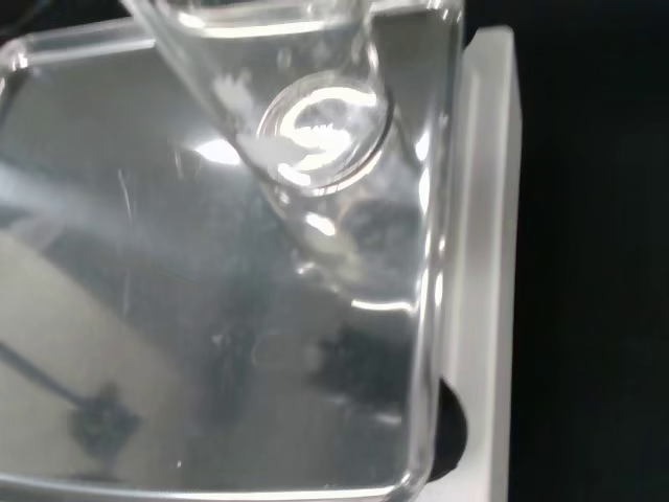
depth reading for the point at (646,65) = 26.0 centimetres
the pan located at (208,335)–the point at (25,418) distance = 5.9 centimetres
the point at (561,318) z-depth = 22.7 centimetres
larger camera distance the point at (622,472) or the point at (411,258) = The point at (622,472)
